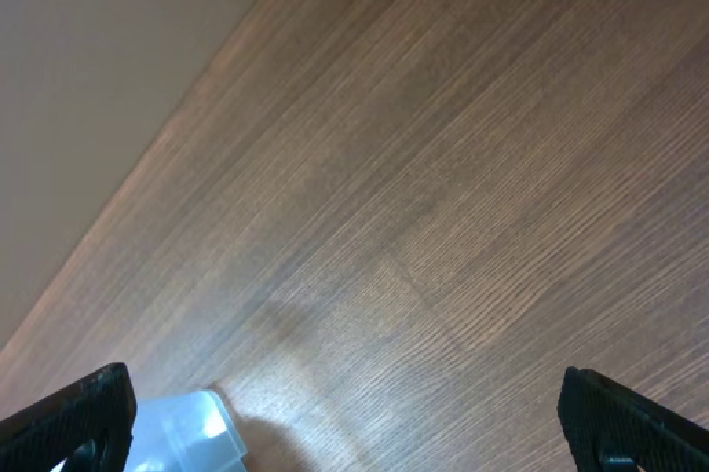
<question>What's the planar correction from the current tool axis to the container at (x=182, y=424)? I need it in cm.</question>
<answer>It's 16.6 cm to the left and 27.4 cm down in the gripper's frame.</answer>
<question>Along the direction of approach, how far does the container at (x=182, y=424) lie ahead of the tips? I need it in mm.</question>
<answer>227 mm more.</answer>
